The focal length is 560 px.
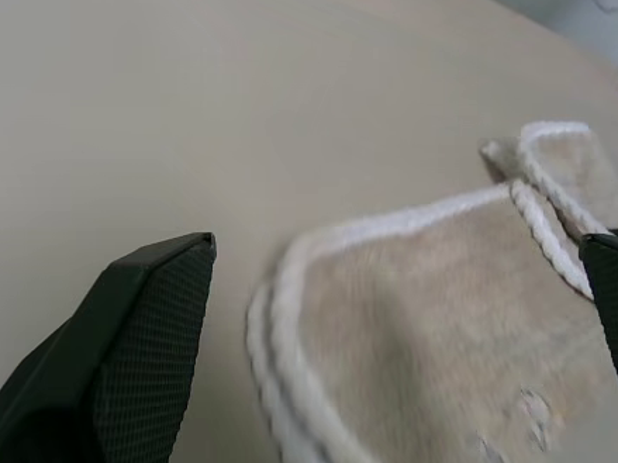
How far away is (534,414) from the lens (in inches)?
7.59

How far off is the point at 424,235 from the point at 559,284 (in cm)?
8.8

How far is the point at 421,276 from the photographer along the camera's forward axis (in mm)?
213

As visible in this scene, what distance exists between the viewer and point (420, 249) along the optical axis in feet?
0.732

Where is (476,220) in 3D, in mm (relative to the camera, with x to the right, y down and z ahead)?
(81, -6, 265)

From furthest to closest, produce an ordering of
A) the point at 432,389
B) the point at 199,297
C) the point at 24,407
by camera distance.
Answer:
1. the point at 432,389
2. the point at 199,297
3. the point at 24,407

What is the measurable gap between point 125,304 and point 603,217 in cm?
36.5

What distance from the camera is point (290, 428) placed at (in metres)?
0.144

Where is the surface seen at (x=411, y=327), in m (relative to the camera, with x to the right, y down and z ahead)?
(0.035, 0.033, 0.191)

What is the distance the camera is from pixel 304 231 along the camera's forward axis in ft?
0.648

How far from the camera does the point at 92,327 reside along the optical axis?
0.220 feet

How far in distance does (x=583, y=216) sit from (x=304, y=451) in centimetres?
25.1

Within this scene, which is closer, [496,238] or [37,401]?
[37,401]

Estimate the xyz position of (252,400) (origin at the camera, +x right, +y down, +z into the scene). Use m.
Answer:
(-0.014, 0.043, 0.145)

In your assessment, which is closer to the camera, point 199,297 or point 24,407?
point 24,407

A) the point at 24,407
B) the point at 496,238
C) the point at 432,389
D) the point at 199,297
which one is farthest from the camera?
the point at 496,238

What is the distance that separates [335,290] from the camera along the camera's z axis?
184 mm

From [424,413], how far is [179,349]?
103 millimetres

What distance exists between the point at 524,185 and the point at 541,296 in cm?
8.5

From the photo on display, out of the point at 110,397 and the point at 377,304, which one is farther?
the point at 377,304

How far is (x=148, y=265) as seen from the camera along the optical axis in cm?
7.9

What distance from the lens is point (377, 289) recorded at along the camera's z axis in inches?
7.68

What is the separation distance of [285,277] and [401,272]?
0.172 ft
